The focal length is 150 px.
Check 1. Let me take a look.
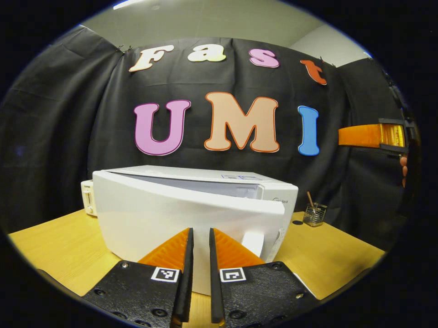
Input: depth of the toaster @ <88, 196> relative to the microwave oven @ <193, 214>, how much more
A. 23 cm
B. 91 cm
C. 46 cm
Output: A
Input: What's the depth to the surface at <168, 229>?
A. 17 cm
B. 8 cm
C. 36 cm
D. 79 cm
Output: A
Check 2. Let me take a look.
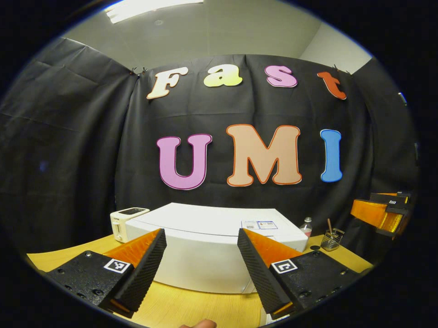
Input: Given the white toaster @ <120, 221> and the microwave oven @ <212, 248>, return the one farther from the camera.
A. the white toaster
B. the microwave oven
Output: A
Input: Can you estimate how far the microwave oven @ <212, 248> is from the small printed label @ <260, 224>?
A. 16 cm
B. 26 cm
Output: A
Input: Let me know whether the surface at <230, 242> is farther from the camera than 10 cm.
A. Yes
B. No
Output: A
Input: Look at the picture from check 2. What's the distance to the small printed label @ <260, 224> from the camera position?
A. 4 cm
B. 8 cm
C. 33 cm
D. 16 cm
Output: C
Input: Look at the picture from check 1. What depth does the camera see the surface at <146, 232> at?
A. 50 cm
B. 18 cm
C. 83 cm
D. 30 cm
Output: B
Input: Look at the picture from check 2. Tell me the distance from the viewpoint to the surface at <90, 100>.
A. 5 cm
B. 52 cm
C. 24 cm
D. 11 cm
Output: B
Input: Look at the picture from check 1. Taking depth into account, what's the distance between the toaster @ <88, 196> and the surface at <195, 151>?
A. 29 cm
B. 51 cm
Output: B
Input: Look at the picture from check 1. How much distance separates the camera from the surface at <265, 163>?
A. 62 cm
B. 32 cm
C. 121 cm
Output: A
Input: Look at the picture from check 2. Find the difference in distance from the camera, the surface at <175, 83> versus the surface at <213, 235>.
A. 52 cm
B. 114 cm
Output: A
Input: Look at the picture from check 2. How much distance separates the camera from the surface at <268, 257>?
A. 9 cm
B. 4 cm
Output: A
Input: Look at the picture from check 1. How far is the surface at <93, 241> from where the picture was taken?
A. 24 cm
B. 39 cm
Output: A
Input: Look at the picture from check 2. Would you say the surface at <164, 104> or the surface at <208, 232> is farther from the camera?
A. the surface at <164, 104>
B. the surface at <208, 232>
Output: A
